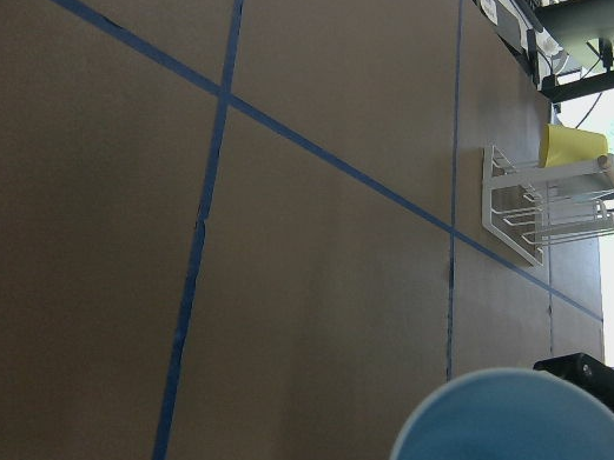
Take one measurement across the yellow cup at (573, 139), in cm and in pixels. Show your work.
Real span ≈ 4.9 cm
Endpoints: (573, 128), (573, 161)
Span in pixels = 161 − 128 = 33 px
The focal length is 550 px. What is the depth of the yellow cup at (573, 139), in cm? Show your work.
Depth = focal length × real span / span in pixels = 550 × 4.9 / 33 = 81.7 cm
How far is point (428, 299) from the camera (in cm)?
64.9
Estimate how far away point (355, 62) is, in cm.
58.3
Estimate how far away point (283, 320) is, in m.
0.448
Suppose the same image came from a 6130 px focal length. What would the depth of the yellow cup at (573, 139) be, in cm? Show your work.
Depth = focal length × real span / span in pixels = 6130 × 4.9 / 33 = 910.2 cm
